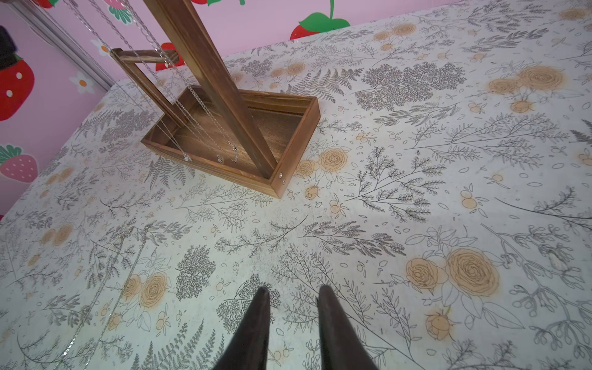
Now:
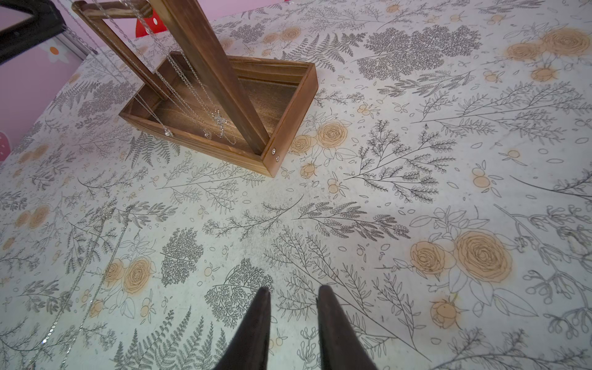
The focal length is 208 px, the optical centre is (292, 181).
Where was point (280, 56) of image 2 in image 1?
[286, 89]
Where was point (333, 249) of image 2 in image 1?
[335, 266]
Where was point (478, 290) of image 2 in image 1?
[469, 303]
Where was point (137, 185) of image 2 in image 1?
[154, 205]
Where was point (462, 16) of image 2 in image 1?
[447, 54]
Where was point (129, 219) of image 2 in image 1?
[146, 237]
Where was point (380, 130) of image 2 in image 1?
[377, 156]
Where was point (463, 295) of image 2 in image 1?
[456, 308]
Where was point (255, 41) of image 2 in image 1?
[263, 75]
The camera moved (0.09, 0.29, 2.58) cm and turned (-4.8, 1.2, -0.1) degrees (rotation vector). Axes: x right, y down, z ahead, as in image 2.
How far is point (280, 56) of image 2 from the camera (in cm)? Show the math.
Match in image 1: (286, 89)
Lens distortion: small, but non-square pixels can throw off triangulation
Estimated depth ≈ 36.8 cm
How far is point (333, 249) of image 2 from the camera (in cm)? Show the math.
Match in image 1: (335, 266)
Lens distortion: small
With the camera's turn undone = (335, 266) rotated by (4.8, -1.2, 0.1) degrees = (329, 246)
Shift in x = 329 − 333 = -4 px, too small to triangulate
Estimated depth ≈ 20.8 cm
